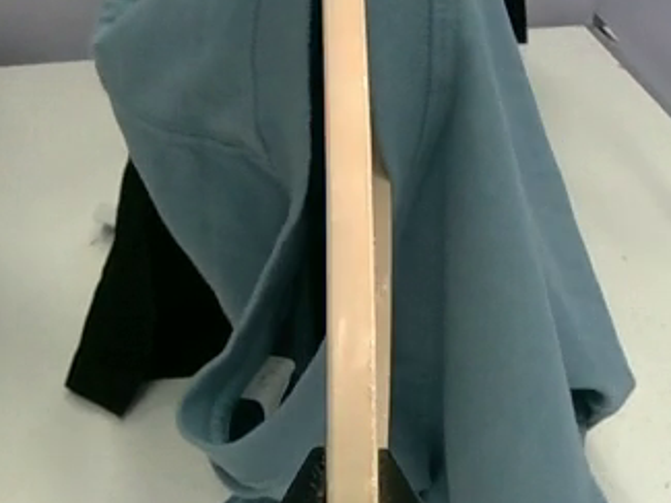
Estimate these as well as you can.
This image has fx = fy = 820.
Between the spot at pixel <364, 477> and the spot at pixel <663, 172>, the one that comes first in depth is the spot at pixel <364, 477>.
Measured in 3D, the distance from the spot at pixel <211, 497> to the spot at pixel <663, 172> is 54.1 centimeters.
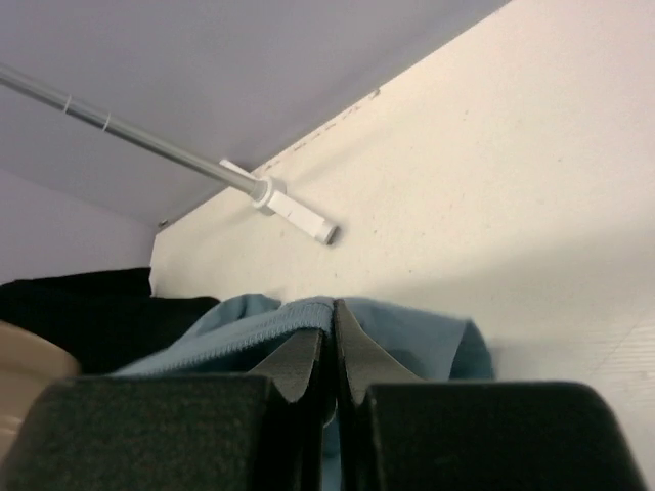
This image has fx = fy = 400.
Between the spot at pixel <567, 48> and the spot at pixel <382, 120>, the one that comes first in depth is the spot at pixel <567, 48>.
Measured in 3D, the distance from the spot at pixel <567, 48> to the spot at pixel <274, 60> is 36.5 centimeters.
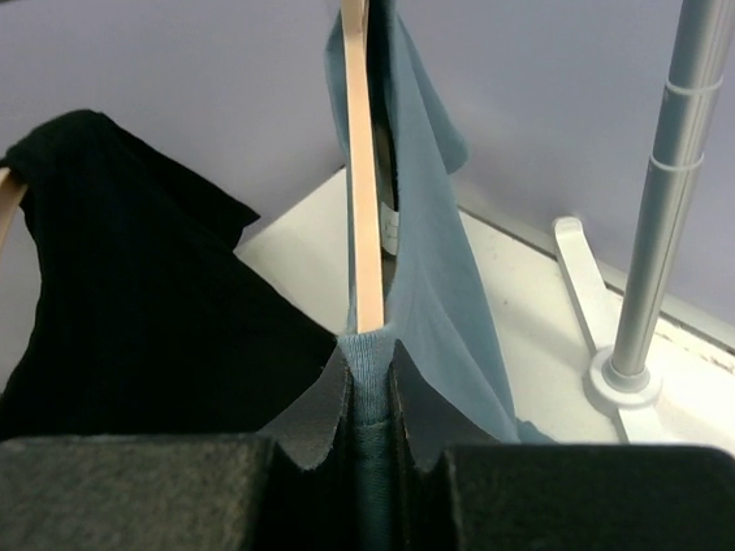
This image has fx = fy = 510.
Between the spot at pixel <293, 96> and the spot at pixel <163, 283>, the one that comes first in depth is the spot at pixel <163, 283>.
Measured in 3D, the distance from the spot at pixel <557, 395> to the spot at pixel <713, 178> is 21.6 centimeters.
